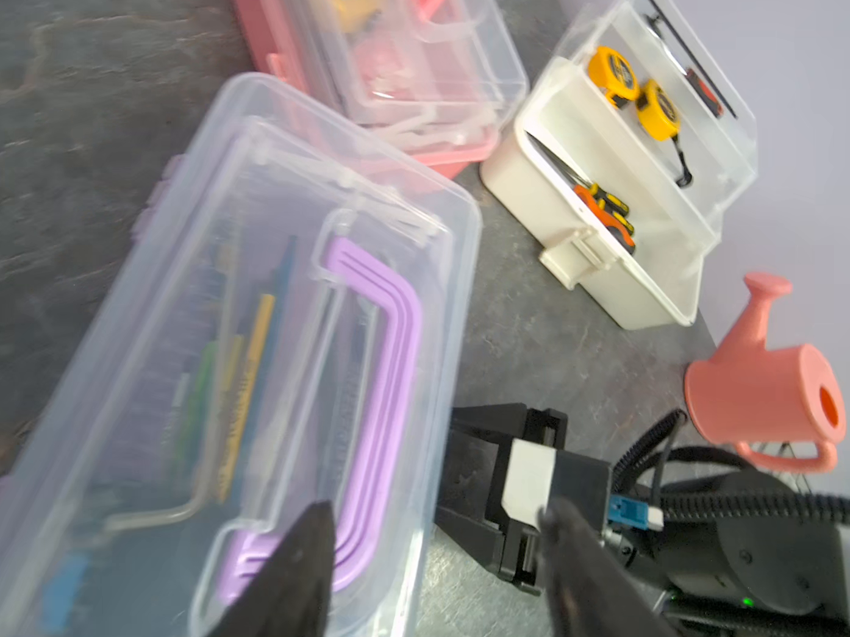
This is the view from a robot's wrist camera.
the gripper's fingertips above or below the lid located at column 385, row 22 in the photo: below
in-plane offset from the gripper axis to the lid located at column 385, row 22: left: 2.6 cm and up: 11.2 cm
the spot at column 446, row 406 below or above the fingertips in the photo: above
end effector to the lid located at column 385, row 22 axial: 22.6 cm
